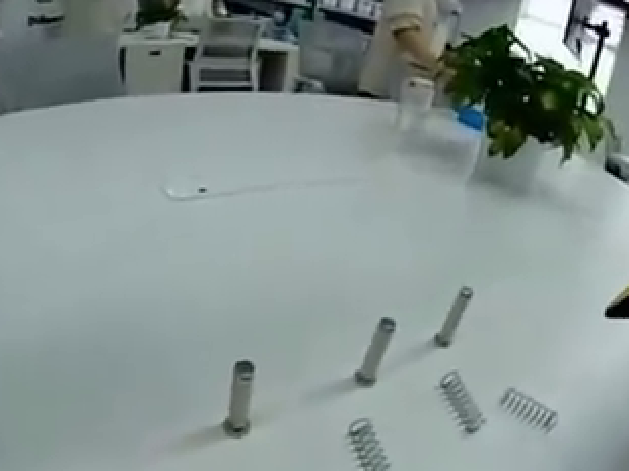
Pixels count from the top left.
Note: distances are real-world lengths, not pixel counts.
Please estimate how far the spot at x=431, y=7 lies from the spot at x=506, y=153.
38.1 inches
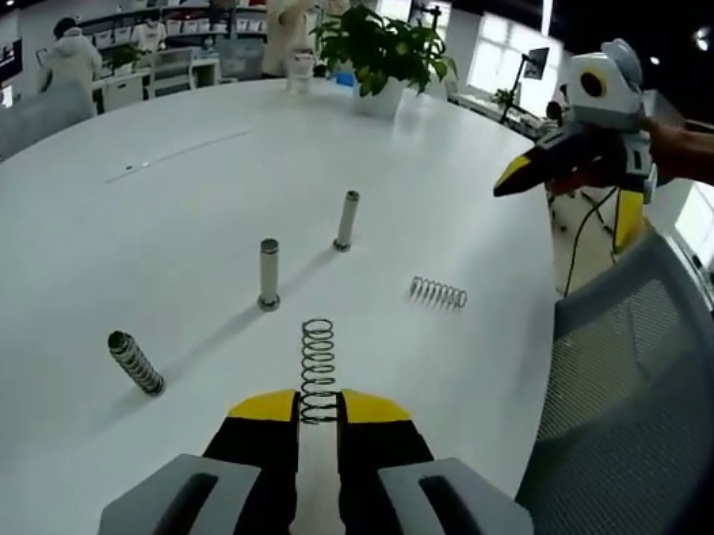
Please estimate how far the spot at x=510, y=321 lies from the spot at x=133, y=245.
14.9 inches
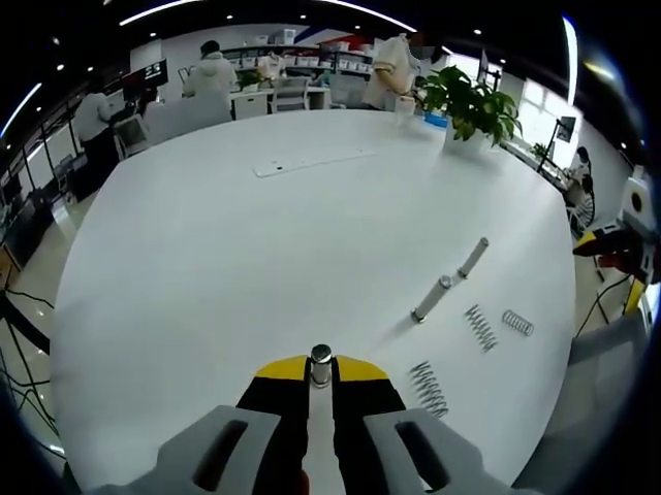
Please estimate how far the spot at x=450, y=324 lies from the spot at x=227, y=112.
50.6 inches
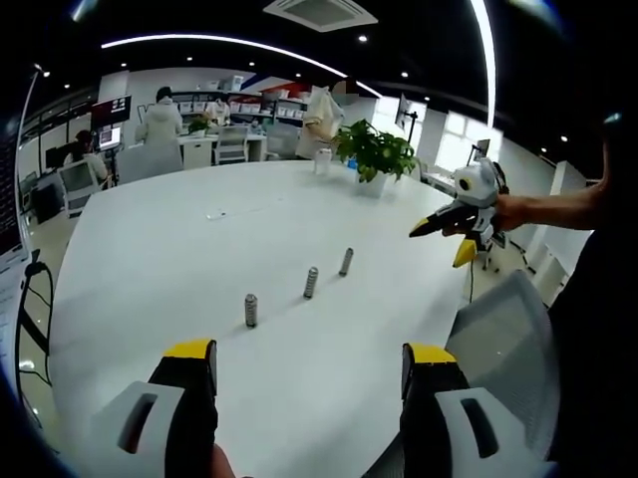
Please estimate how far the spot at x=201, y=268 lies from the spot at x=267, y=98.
163.9 inches
